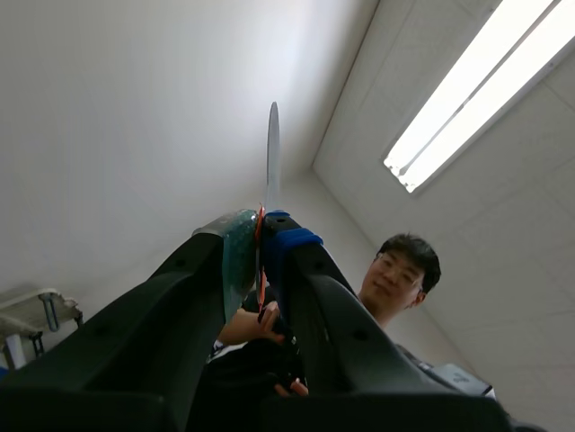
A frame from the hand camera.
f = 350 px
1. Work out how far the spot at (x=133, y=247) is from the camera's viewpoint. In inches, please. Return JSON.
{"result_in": 78.8}
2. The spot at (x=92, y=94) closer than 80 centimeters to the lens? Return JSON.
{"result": false}
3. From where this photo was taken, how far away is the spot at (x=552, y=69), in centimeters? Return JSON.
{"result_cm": 105.9}
